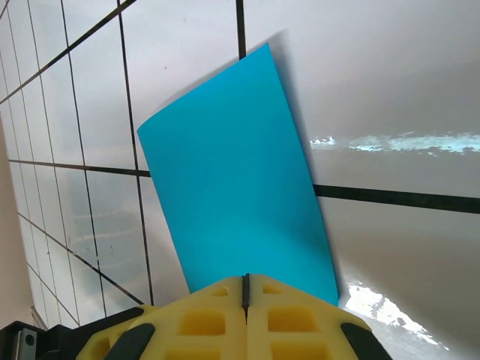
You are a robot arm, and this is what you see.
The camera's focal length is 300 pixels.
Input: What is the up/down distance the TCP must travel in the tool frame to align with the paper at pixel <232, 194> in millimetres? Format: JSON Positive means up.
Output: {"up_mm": 9}
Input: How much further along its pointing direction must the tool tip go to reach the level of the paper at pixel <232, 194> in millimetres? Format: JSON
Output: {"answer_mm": 47}
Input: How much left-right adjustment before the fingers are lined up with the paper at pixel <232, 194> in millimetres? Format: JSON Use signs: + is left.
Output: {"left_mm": 5}
